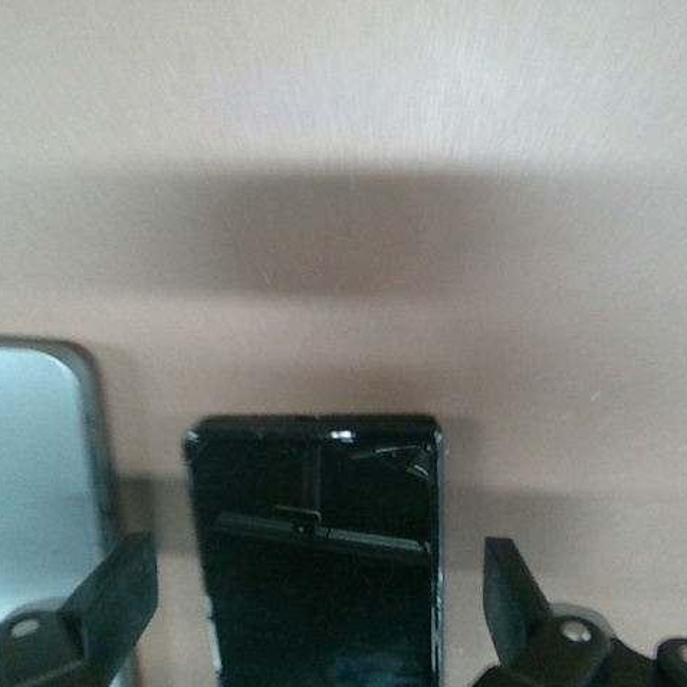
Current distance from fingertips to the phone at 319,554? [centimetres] 1.3 centimetres
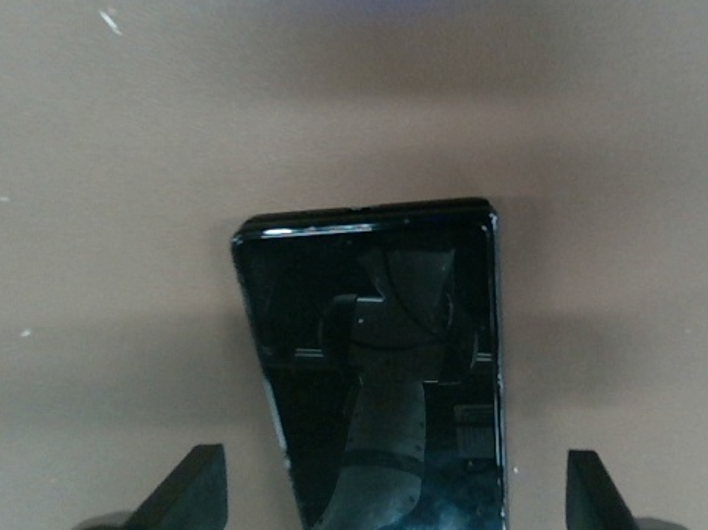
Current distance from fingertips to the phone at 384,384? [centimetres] 2.2 centimetres
